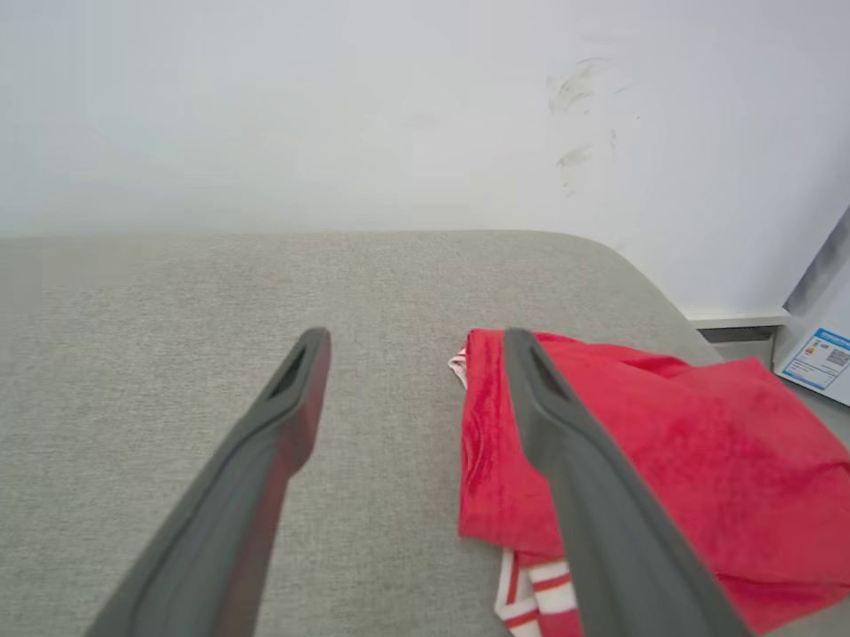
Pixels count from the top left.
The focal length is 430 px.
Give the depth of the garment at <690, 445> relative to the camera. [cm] That's 20.5 cm.
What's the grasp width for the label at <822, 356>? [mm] 104 mm, roughly.
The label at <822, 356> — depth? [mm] It's about 732 mm away.
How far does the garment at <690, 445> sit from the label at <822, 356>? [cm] Close to 79.2 cm.
